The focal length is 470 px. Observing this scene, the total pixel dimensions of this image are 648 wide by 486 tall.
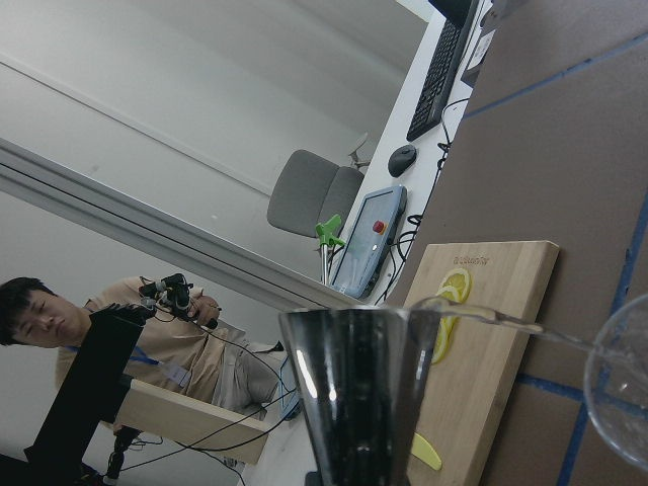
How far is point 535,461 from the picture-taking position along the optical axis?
1.342 ft

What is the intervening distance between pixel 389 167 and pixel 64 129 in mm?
1879

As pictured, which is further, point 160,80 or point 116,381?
point 160,80

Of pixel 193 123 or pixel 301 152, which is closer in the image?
pixel 301 152

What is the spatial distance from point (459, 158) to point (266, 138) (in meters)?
2.064

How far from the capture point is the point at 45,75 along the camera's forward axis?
234.3cm

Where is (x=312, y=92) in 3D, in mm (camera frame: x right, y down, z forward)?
(-73, -912, 2807)

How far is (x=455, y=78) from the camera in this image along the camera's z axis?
121.3cm

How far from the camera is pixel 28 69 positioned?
2.318 metres

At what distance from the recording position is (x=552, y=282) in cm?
47.9

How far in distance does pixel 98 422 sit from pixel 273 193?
130.2 centimetres

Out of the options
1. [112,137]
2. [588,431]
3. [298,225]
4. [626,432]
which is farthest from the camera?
[112,137]

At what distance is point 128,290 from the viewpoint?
1.704 m

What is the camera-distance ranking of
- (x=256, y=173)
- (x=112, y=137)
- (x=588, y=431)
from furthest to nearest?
1. (x=256, y=173)
2. (x=112, y=137)
3. (x=588, y=431)

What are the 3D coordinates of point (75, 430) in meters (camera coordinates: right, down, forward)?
(-0.615, 0.457, 1.159)

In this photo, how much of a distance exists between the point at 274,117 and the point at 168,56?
0.653m

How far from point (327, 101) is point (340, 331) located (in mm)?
2858

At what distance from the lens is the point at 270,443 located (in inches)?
50.14

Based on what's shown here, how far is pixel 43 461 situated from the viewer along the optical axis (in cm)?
114.0

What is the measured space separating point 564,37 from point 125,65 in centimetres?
238.7

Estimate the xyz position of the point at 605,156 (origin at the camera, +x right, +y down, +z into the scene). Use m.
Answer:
(0.292, -0.093, 0.487)

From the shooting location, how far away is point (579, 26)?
2.060ft

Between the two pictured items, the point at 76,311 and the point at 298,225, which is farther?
the point at 298,225
